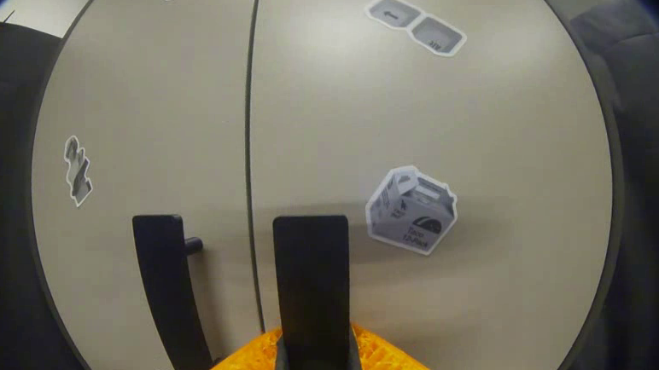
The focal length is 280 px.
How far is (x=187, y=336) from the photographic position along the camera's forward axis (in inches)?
4.27

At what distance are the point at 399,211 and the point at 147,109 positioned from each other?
7.06 inches

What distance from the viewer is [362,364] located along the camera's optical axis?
0.092 metres

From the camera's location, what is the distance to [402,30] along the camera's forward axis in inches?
5.61

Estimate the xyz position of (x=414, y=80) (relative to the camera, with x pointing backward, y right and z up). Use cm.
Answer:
(-14.2, 4.9, 6.9)

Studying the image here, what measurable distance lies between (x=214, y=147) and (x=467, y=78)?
15.9cm

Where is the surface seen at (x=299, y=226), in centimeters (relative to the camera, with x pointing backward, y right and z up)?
(-10.6, -1.2, -1.8)

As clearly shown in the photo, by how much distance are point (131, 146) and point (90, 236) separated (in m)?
0.097

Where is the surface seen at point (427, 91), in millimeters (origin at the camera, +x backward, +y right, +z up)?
(-142, 56, 62)

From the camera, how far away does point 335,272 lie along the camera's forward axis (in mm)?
108

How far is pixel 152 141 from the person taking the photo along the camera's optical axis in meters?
0.152

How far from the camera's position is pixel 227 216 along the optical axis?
0.487ft

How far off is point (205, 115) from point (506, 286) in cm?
22.5

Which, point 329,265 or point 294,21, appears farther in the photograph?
point 294,21

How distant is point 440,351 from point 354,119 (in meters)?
0.175

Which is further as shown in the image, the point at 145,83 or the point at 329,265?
the point at 145,83

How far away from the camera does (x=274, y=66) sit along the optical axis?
0.148 meters

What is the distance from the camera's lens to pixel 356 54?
144 millimetres

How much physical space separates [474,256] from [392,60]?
0.137 meters

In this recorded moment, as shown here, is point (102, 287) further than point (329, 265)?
Yes

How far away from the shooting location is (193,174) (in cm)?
15.0
